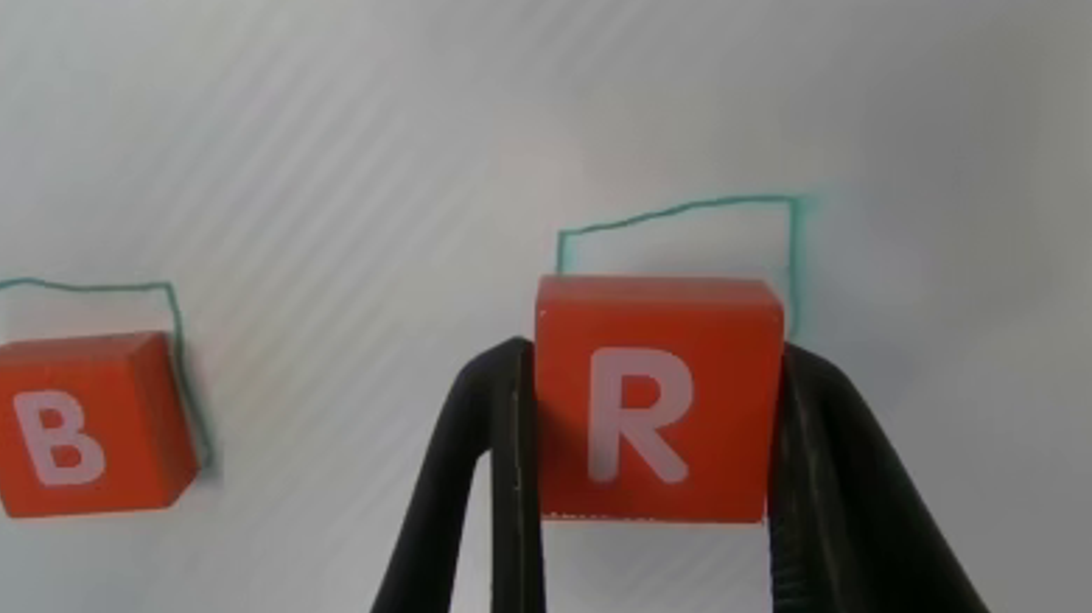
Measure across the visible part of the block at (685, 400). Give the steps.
Real size ~ 2.9 cm
Opposite edges: (539, 400), (774, 400)
Size in the image = 774 - 539 = 235 px
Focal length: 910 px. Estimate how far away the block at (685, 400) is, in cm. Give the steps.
Distance from the camera = focal length * real size / size in the image = 910 * 2.9 / 235 = 11.2 cm
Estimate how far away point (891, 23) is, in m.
0.146
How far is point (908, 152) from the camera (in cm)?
15.4
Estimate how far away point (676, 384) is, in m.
0.111
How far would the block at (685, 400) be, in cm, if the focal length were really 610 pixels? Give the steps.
Distance from the camera = focal length * real size / size in the image = 610 * 2.9 / 235 = 7.5 cm
